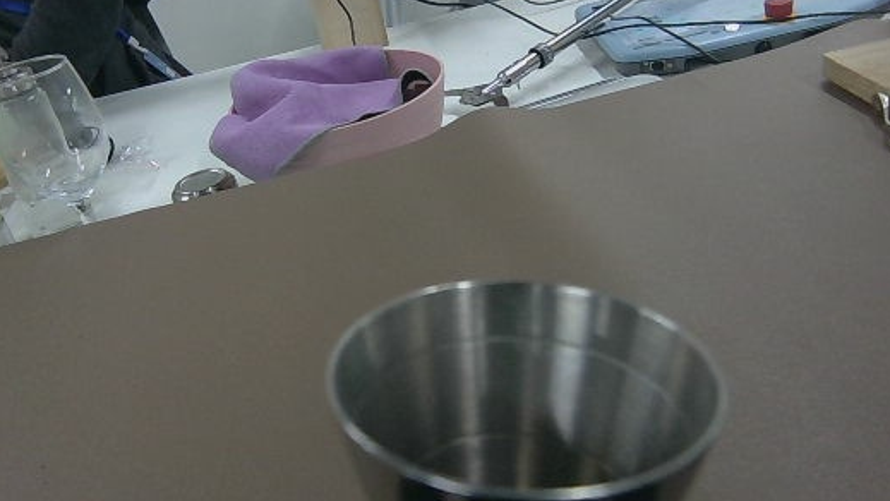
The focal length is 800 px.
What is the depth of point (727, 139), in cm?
47.1
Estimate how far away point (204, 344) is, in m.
0.388
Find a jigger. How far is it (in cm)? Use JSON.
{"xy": [530, 426], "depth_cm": 21.7}
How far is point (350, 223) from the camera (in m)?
0.467
